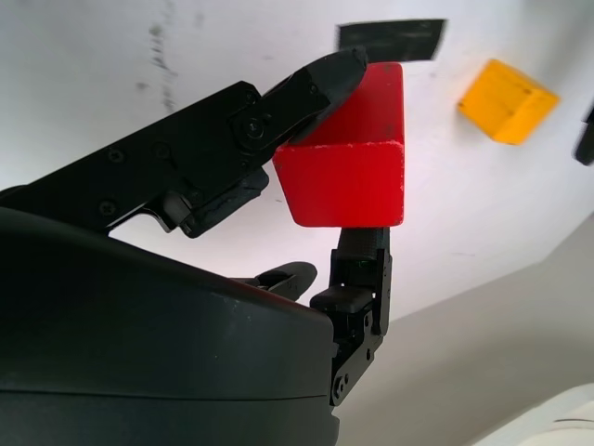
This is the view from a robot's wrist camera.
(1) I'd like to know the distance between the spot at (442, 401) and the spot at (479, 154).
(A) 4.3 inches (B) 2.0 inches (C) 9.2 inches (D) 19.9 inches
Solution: D
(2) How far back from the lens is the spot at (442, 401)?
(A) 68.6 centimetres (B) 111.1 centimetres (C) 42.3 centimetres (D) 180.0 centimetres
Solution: A
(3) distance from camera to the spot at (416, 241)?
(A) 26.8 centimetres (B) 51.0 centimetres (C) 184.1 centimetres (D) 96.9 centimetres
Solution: B
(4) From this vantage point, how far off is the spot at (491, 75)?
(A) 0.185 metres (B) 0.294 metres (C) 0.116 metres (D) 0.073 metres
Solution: B
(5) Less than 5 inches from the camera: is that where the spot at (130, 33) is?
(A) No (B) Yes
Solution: A
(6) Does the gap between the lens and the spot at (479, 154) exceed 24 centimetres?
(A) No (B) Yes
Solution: B
